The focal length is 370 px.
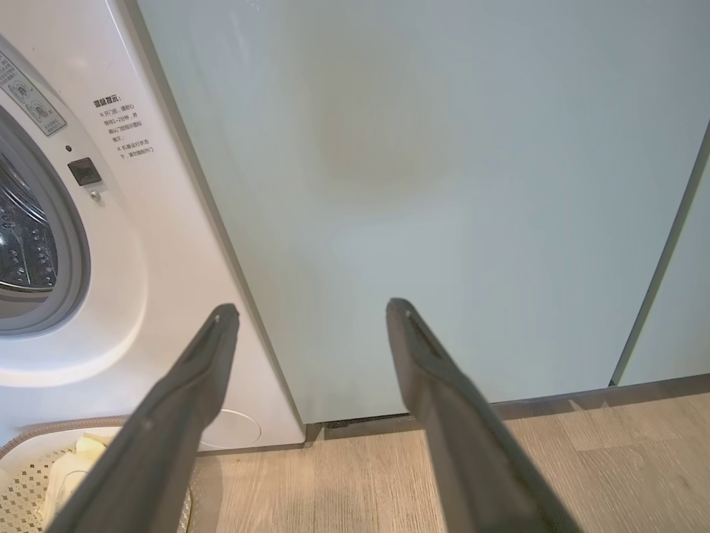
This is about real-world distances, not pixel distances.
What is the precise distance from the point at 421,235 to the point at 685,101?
8.74 inches

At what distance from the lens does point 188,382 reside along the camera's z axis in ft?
0.23

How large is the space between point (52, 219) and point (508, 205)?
0.42 meters

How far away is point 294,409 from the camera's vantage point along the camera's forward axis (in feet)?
1.60

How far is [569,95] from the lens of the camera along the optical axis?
28.0cm

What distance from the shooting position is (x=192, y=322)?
375 mm

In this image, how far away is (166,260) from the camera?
0.33 m

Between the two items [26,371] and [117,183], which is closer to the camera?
[117,183]

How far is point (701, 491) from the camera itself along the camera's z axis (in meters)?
0.46

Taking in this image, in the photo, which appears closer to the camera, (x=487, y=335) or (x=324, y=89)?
(x=324, y=89)

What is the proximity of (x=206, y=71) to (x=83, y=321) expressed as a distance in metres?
0.33

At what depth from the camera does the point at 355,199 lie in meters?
0.31

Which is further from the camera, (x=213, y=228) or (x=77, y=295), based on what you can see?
(x=77, y=295)

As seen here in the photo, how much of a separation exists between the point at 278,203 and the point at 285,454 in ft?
1.40

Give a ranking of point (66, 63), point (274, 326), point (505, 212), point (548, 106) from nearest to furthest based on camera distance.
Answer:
point (66, 63) < point (548, 106) < point (505, 212) < point (274, 326)

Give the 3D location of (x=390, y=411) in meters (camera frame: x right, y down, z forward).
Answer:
(0.047, 0.197, 0.497)

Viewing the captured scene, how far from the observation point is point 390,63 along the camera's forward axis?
0.25m

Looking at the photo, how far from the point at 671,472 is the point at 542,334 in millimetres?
271

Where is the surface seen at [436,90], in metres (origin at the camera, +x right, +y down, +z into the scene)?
(0.058, -0.126, 0.267)

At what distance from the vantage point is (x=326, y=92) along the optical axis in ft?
0.85

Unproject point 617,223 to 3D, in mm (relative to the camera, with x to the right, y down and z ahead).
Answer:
(237, -39, 350)

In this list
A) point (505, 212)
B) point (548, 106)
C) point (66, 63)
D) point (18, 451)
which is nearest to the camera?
point (66, 63)

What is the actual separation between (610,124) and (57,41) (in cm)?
40.9
